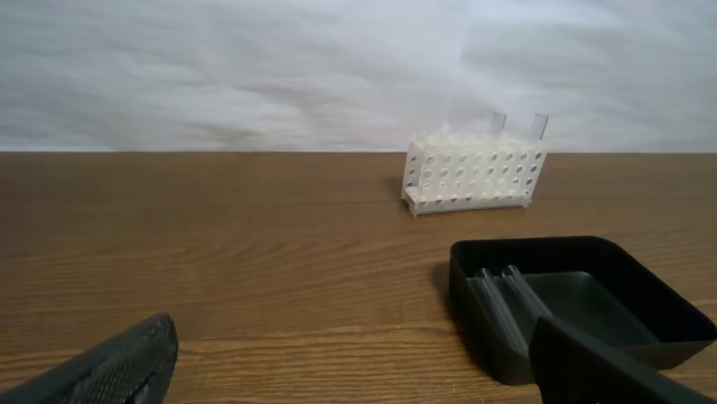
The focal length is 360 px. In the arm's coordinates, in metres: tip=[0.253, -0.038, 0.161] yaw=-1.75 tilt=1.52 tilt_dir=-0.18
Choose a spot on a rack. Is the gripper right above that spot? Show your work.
Rack: pixel (476, 174)
Going straight down, the gripper lands: below the image
Gap right in the image ≈ 0.159 m
Gap up in the image ≈ 0.366 m
Image right, in the arm's axes = (cos(yaw), sin(yaw)) = (cos(-1.75), sin(-1.75)) = (-0.178, -0.984)
Image up, in the arm's axes = (-sin(yaw), cos(yaw)) = (0.984, -0.178)
Move = gap right × image right + gap up × image up = 0.159 × (-0.178, -0.984) + 0.366 × (0.984, -0.178) = (0.332, -0.222) m
Target = tip + move = (0.253, -0.038) + (0.332, -0.222) = (0.585, -0.260) m
Length of the move = √(0.332² + (-0.222)²) = 0.399 m
Lined up (within 0.02 m)? 0.399 ≥ 0.02, so no
